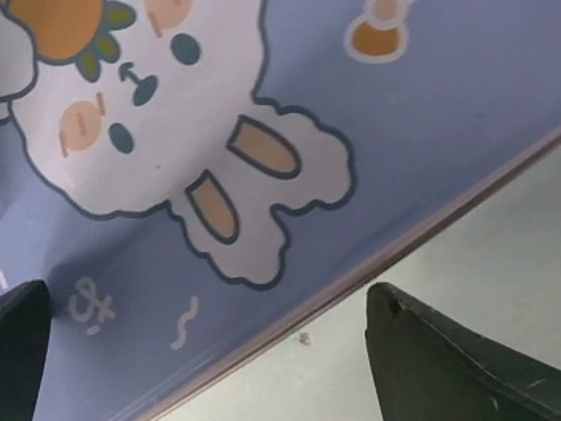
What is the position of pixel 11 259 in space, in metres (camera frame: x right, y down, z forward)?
(-0.067, 0.012, 0.148)

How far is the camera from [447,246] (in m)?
0.166

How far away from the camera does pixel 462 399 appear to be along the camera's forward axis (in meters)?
0.095

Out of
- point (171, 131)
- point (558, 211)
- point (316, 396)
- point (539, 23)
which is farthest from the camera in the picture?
point (316, 396)

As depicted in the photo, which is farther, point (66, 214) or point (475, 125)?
point (66, 214)

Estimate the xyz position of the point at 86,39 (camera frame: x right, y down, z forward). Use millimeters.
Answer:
(-42, -37, 132)

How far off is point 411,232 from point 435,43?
0.033 metres

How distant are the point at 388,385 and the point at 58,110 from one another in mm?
95

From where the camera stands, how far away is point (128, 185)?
135 mm

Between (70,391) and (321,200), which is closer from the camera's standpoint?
(321,200)

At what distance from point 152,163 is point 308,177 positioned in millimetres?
35

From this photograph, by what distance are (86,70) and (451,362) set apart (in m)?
0.094

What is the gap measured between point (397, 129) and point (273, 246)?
0.108 feet

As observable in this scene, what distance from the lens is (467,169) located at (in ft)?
0.367

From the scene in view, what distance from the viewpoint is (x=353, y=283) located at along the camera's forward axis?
12.4cm

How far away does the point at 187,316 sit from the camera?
0.134m

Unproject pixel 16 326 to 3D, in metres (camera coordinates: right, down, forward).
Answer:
(-0.053, 0.023, 0.119)

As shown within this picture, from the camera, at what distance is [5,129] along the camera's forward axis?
0.142m

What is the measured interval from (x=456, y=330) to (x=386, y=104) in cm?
4.2

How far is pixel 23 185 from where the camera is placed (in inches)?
5.65

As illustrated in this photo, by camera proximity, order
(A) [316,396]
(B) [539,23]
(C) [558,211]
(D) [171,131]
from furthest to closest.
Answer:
(A) [316,396]
(C) [558,211]
(D) [171,131]
(B) [539,23]

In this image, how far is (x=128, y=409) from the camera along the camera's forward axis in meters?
0.143
